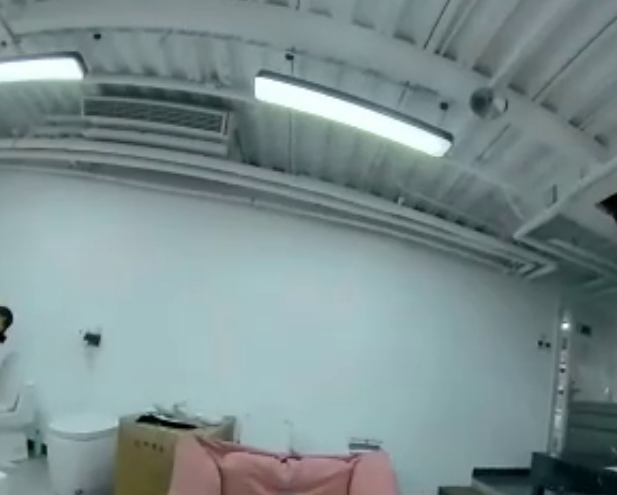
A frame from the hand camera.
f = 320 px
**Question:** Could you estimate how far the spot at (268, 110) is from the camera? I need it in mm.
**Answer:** Approx. 2572mm

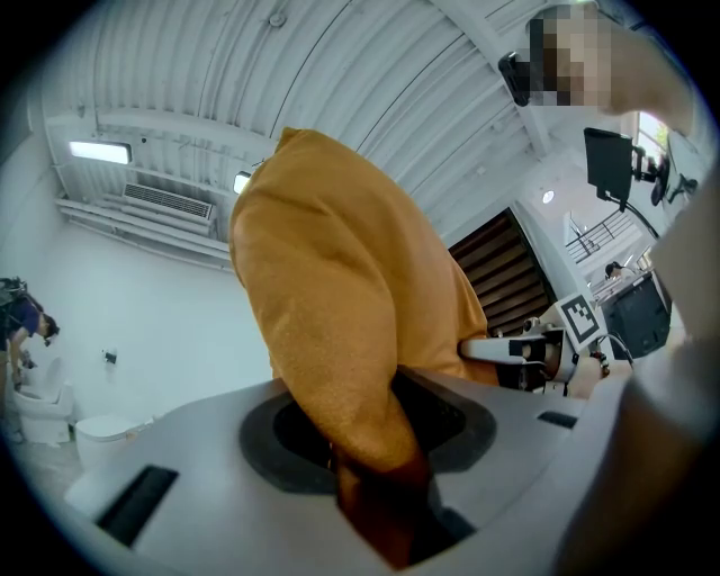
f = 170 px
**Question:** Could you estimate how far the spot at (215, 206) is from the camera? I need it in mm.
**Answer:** Approx. 1412mm

